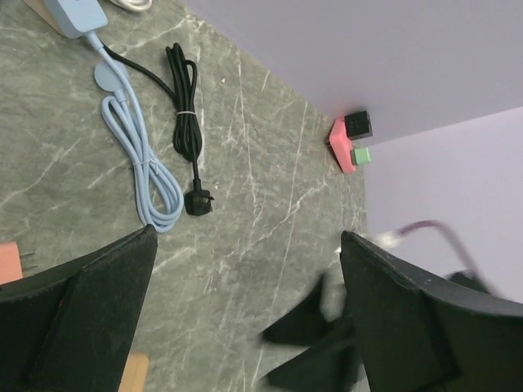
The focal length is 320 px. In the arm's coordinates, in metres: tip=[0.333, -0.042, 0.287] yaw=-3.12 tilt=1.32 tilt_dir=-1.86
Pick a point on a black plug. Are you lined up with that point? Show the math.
Black plug: at (198, 199)
Going straight down, the gripper lands at: (49, 264)
Error right in the image ≈ 0.163 m
Error up in the image ≈ 0.102 m
Image right, in the arm's axes = (cos(yaw), sin(yaw)) = (cos(-3.12), sin(-3.12)) = (-1.000, -0.022)
Image up, in the arm's axes = (-sin(yaw), cos(yaw)) = (0.022, -1.000)
Move = error right × image right + error up × image up = 0.163 × (-1.000, -0.022) + 0.102 × (0.022, -1.000) = (-0.161, -0.106) m
New position = tip + move = (0.333, -0.042) + (-0.161, -0.106) = (0.172, -0.148) m
Length of the move = √((-0.161)² + (-0.106)²) = 0.193 m
Lined up (within 0.02 m)? 0.193 ≥ 0.02, so no
